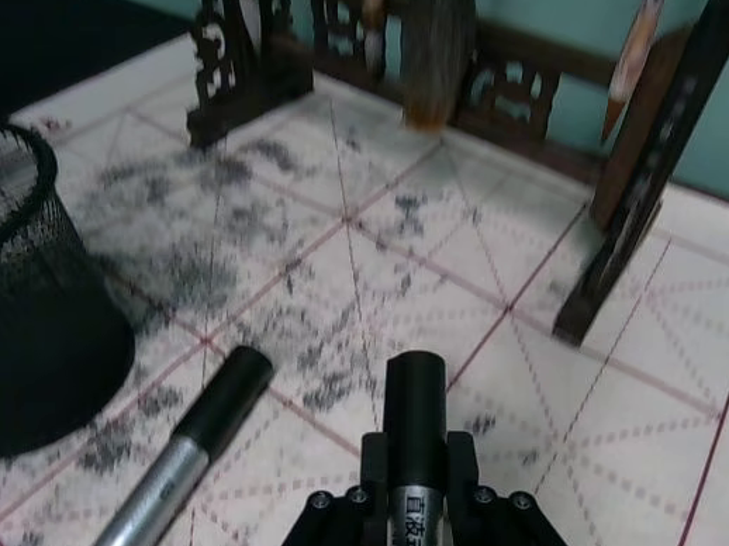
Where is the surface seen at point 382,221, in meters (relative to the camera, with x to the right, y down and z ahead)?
(0.010, -0.028, 0.305)

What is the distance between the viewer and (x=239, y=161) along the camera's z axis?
345 mm

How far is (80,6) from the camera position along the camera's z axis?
51.8cm

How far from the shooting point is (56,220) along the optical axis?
190 mm

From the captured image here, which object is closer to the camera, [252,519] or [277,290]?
[252,519]

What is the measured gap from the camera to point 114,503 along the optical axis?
0.666 feet

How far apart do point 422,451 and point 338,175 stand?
8.30 inches

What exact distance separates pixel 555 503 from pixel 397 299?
0.370 feet

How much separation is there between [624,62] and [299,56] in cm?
18.8

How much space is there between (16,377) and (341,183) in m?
0.193

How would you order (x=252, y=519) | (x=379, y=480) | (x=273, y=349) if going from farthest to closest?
(x=273, y=349), (x=252, y=519), (x=379, y=480)

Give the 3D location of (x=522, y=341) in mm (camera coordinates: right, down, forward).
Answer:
(72, 31, 249)

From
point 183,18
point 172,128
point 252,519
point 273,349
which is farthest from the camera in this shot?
point 183,18

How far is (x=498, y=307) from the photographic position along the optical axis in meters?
0.262

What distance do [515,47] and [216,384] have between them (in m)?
0.186

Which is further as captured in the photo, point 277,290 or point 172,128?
point 172,128

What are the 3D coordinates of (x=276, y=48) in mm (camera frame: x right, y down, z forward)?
(-52, -132, 328)

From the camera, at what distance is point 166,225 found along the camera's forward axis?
0.304m

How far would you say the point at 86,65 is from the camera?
0.434m

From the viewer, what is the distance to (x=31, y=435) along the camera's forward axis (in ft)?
0.692

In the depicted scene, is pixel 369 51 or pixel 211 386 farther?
pixel 369 51

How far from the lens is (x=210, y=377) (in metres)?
0.238

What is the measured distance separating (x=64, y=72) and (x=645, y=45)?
1.342ft
